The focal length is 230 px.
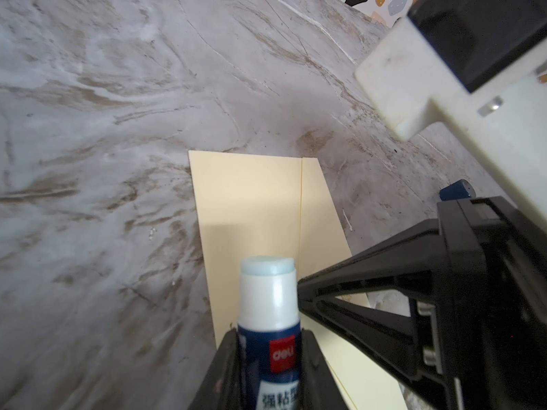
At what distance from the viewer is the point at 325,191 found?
0.195m

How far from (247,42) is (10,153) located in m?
0.210

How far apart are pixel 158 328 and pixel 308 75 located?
0.266 meters

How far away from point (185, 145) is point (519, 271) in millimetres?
170

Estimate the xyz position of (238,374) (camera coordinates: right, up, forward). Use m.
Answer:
(-0.012, -0.054, 0.076)

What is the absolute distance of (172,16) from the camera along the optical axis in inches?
8.15

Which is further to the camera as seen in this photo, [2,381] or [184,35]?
[184,35]

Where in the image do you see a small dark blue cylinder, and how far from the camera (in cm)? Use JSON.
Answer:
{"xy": [456, 190], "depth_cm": 26.8}

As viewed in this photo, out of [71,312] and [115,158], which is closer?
[71,312]

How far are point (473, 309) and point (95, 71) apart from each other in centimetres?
22.5

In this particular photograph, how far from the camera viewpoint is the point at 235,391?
6.8 centimetres

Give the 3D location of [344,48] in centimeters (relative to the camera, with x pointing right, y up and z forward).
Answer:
(10.3, 21.1, 34.4)

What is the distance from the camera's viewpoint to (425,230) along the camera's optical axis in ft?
0.340

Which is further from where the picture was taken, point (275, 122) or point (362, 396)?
point (275, 122)

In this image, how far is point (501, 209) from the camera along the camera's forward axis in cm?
10.4

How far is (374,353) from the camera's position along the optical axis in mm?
109

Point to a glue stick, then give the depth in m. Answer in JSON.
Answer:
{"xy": [266, 302], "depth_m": 0.081}

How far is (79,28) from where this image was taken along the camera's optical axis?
16.0 centimetres

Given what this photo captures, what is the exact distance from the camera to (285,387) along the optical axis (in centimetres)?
6.5
